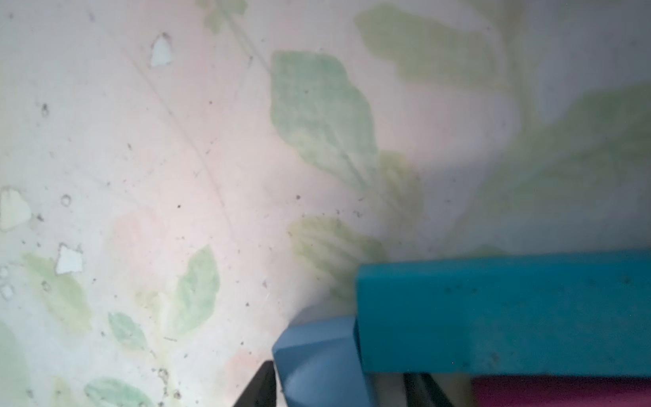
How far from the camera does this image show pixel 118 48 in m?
0.106

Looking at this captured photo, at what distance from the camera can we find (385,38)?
0.087 metres

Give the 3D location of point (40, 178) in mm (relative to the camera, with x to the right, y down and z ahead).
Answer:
(-123, -10, 118)

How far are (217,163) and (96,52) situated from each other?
0.211 ft

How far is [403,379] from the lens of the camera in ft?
0.258

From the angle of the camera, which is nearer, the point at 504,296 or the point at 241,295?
the point at 504,296

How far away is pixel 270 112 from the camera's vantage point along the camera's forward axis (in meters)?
0.096

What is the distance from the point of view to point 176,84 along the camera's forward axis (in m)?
0.103

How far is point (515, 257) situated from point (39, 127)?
19.0cm

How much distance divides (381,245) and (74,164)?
0.129 metres

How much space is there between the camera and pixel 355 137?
9.1 cm

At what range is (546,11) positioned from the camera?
0.077 m

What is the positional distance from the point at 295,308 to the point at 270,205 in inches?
1.47

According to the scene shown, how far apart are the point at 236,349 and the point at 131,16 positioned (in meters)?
0.125

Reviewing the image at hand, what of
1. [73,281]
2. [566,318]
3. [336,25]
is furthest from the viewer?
[73,281]

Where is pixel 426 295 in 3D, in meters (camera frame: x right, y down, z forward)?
(0.029, 0.025, 0.076)

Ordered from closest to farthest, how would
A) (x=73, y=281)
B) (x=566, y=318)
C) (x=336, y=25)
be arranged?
(x=566, y=318) < (x=336, y=25) < (x=73, y=281)

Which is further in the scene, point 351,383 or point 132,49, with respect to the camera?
point 132,49

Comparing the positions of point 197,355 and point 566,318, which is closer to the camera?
point 566,318

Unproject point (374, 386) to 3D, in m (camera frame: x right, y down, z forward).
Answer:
(0.018, 0.063, 0.096)

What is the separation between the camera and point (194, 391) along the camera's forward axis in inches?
4.37

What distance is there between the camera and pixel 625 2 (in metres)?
0.074
